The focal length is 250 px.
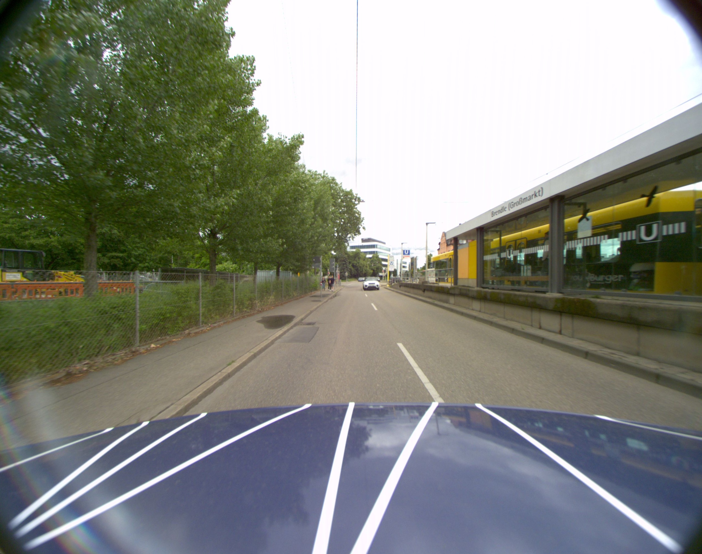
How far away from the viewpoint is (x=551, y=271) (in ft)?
19.3

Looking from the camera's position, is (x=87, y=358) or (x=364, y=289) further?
(x=364, y=289)

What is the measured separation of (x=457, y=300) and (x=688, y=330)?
780 centimetres

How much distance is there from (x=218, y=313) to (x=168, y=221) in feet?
11.6

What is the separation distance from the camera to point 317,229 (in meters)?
16.8

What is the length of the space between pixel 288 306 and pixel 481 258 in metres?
9.91

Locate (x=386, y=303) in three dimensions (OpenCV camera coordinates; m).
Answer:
(2.11, 1.50, 15.31)

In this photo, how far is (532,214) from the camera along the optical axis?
22.1ft

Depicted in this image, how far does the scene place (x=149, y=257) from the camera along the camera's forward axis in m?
34.6

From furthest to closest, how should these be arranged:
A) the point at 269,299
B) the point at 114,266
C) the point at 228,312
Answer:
the point at 114,266, the point at 269,299, the point at 228,312

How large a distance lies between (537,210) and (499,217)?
1376 millimetres

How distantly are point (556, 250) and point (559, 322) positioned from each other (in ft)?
5.40

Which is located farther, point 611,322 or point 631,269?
point 631,269

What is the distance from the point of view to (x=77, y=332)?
13.5ft

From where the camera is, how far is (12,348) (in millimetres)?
3351

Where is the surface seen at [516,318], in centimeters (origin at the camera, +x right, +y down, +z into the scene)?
(467, 110, 701)

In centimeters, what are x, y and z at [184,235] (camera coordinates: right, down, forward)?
(-455, -121, 669)

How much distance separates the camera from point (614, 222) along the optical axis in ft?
22.4

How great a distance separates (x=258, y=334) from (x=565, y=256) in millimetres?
8200

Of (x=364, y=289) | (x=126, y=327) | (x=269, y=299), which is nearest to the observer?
(x=126, y=327)

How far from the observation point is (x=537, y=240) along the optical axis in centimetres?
969

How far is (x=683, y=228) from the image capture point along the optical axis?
573 cm

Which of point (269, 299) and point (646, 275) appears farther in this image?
point (269, 299)
